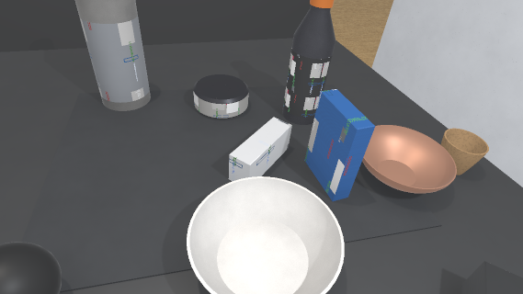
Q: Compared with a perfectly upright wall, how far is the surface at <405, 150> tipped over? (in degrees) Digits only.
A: 53
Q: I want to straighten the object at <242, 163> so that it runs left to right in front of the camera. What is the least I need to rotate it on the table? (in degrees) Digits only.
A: 57
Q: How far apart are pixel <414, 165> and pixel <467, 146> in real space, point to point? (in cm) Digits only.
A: 8.7
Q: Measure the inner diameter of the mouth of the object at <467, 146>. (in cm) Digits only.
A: 5.2
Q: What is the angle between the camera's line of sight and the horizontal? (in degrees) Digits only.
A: 40
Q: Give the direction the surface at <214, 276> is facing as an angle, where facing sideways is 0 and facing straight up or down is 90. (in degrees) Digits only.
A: 38
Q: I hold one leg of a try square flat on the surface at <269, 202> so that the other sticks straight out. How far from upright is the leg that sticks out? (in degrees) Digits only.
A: 55
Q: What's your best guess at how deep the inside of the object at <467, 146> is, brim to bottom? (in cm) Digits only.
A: 4.1
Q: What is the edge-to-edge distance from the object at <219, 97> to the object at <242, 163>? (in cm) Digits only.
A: 7.1
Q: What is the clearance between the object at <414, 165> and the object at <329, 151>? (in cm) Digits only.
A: 2.8
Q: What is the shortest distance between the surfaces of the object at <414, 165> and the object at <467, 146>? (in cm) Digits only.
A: 0.5
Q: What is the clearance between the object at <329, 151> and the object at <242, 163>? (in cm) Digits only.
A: 3.0
